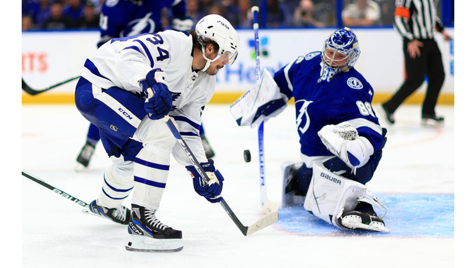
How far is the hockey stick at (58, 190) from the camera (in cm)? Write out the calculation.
Edges: (21, 172), (87, 205)
Real span ≈ 32.2 cm
Span in pixels = √((87 - 21)² + (205 - 172)²) = 74 px
Focal length ≈ 1160 px
Distance = focal length × real span / span in pixels = 1160 × 32.2 / 74 = 504.8 cm
